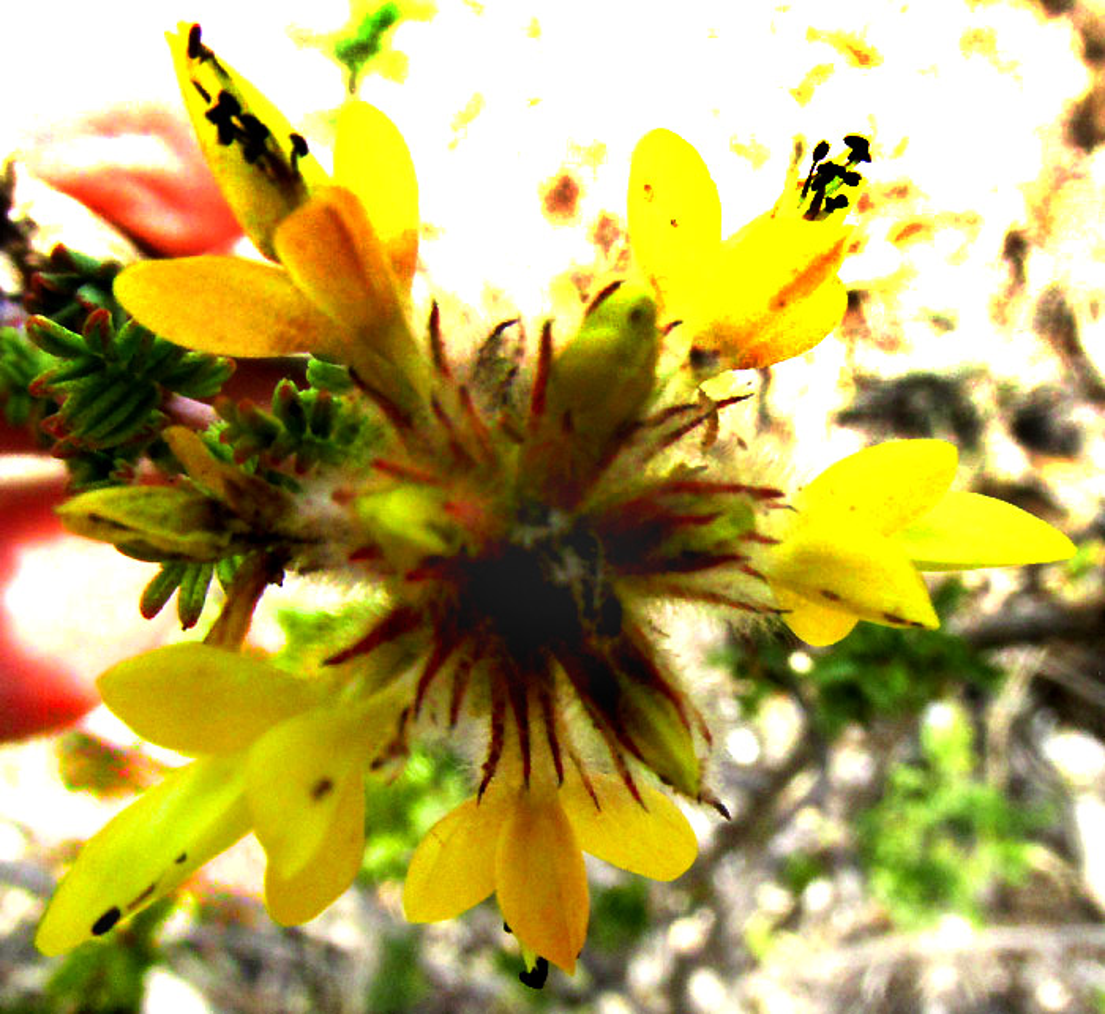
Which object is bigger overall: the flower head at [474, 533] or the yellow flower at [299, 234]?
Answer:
The flower head.
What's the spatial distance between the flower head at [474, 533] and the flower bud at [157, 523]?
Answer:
0.5 inches.
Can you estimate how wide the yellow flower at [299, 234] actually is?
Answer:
0.5 inches.
